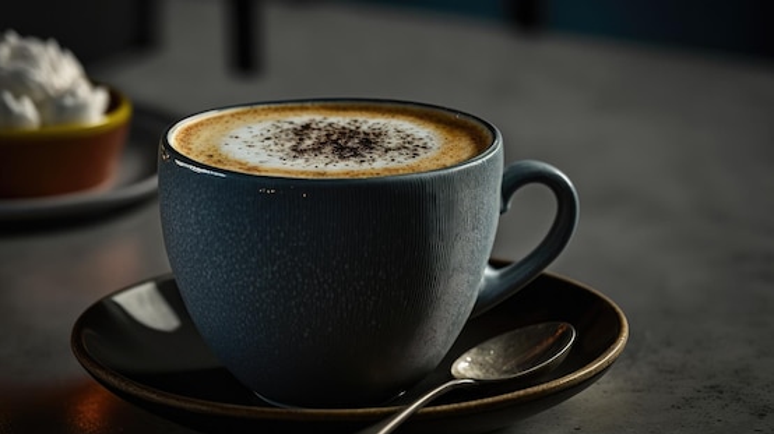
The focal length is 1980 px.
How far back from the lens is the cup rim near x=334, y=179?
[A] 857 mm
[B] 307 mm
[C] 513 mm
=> [C] 513 mm
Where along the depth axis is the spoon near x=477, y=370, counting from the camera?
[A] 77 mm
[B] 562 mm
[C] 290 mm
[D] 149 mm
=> [B] 562 mm
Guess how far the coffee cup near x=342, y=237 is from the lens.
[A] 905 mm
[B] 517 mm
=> [B] 517 mm
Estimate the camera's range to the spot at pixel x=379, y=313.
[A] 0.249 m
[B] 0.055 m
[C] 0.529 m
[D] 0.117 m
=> [C] 0.529 m
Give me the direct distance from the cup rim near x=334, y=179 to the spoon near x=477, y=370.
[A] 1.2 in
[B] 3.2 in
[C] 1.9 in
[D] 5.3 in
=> [B] 3.2 in
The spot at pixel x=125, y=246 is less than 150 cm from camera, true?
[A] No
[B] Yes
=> [B] Yes
